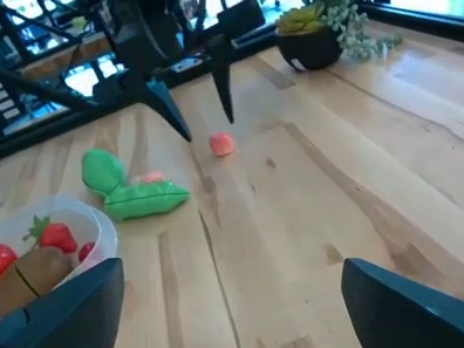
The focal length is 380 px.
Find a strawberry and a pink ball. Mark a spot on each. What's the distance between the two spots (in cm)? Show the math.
Strawberry: at (52, 233), depth: about 36.0 cm
Pink ball: at (222, 141), depth: about 41.6 cm
Gap across the image: about 18.9 cm
Depth gap = 41.6 - 36.0 = 5.6 cm
Total distance = sqrt(gap across the image^2 + depth gap^2) = sqrt(18.9^2 + 5.6^2) = 19.7 cm
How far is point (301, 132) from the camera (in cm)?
40.9
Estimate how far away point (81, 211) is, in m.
0.356
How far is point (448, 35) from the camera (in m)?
0.481
